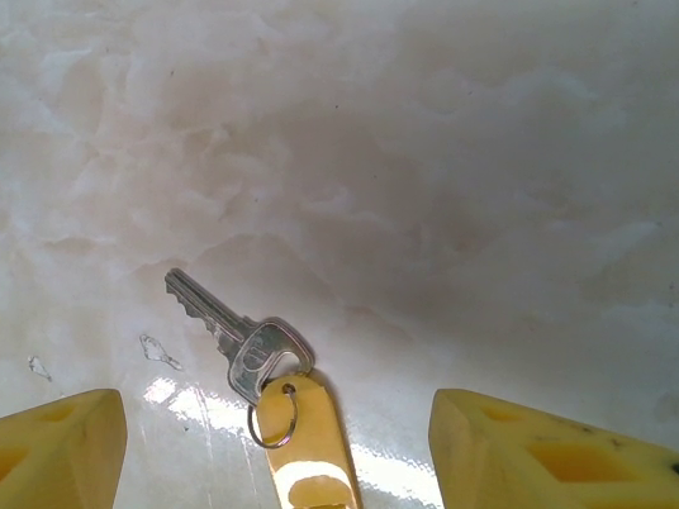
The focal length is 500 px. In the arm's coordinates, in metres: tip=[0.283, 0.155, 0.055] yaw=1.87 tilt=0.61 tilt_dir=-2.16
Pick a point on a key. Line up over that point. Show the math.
Key: pixel (237, 334)
Spot straight below the gripper: (344, 357)
Offset right in the image ~ -0.032 m
Offset up in the image ~ 0.004 m
Image right, in the arm's axes = (cos(yaw), sin(yaw)) = (cos(1.87), sin(1.87)) = (-0.295, 0.956)
Image up, in the arm's axes = (-sin(yaw), cos(yaw)) = (-0.956, -0.295)
Move = offset right * image right + offset up * image up = -0.032 * (-0.295, 0.956) + 0.004 * (-0.956, -0.295) = (0.006, -0.032) m
New position = tip + move = (0.283, 0.155) + (0.006, -0.032) = (0.289, 0.123) m
Length of the move = sqrt(0.006**2 + (-0.032)**2) = 0.033 m
Lined up already (within 0.02 m)? 0.033 >= 0.02, so no
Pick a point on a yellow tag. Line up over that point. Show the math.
Yellow tag: pixel (307, 455)
Spot straight below the gripper: (344, 357)
Offset right in the image ~ -0.010 m
Offset up in the image ~ -0.026 m
Image right, in the arm's axes = (cos(yaw), sin(yaw)) = (cos(1.87), sin(1.87)) = (-0.295, 0.956)
Image up, in the arm's axes = (-sin(yaw), cos(yaw)) = (-0.956, -0.295)
Move = offset right * image right + offset up * image up = -0.010 * (-0.295, 0.956) + (-0.026) * (-0.956, -0.295) = (0.028, -0.002) m
New position = tip + move = (0.283, 0.155) + (0.028, -0.002) = (0.311, 0.153) m
Length of the move = sqrt(0.028**2 + (-0.002)**2) = 0.028 m
Lined up already (within 0.02 m)? 0.028 >= 0.02, so no
